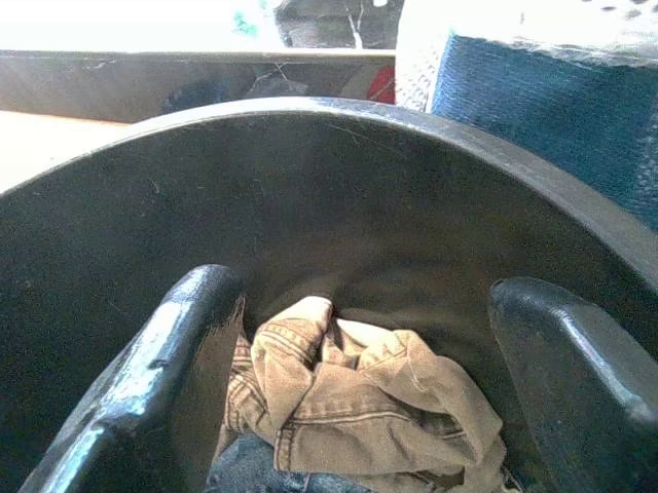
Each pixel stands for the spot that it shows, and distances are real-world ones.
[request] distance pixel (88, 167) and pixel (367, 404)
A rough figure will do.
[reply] 172 millimeters.
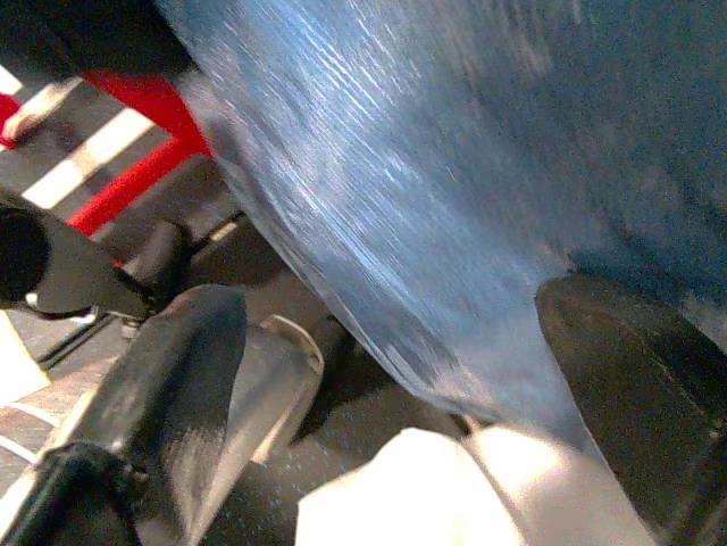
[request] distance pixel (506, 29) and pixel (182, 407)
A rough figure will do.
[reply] 69 millimeters.
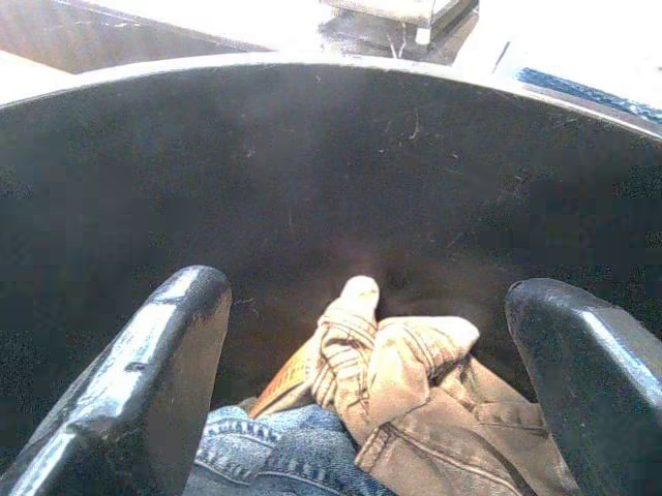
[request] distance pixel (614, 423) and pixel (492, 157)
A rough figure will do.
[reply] 141 millimeters.
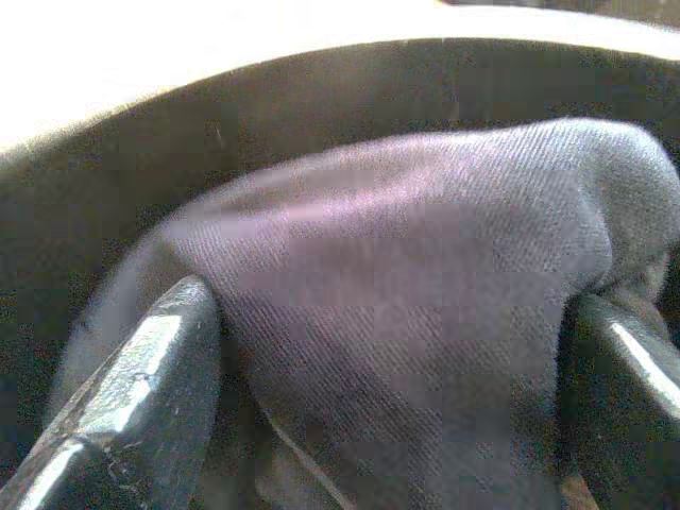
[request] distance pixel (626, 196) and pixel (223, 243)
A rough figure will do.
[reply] 79 millimeters.
